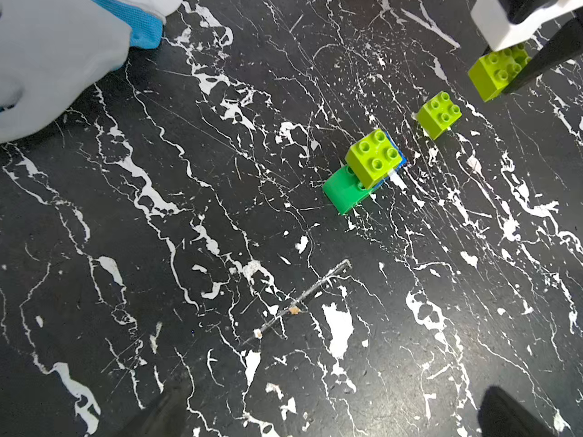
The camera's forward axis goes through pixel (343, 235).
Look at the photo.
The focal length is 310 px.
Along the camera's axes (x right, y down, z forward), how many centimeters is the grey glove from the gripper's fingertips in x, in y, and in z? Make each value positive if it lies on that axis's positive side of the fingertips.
(-23.2, -17.2, 13.4)
